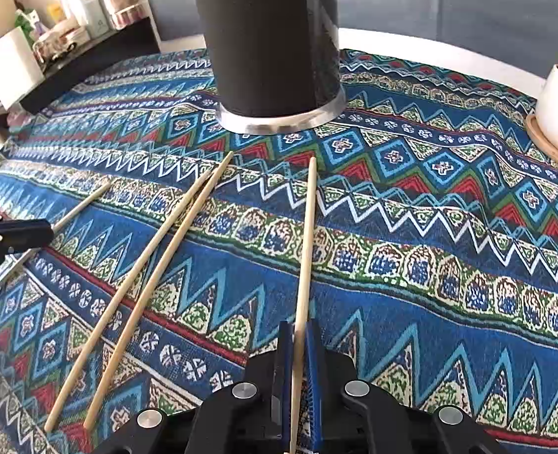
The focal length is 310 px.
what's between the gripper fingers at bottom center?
a thin wooden chopstick
distance from point <462, 121> to the point at <263, 24>? Tell me briefly.
About 18.0 centimeters, straight-line.
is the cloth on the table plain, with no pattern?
No, it's covered in zigzags, diamonds and other colorful patterns.
The point at <263, 24> — depth? Answer in a sentence.
The point at <263, 24> sits about 17.0 centimeters away.
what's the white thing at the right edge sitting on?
It's sitting on a round tan base that looks like a coaster.
Point <48, 257> is how far from point <381, 113>? Tell me briefly.
About 29.1 centimeters.
